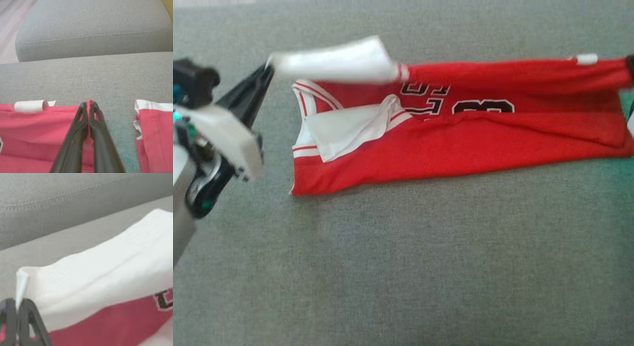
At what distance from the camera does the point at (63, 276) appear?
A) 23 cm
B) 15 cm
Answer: B) 15 cm
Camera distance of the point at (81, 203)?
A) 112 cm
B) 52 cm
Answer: B) 52 cm
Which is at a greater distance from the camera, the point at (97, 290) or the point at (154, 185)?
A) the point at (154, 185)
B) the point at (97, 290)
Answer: A) the point at (154, 185)
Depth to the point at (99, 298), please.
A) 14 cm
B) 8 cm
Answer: A) 14 cm
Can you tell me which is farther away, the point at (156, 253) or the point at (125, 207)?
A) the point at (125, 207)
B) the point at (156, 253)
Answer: A) the point at (125, 207)
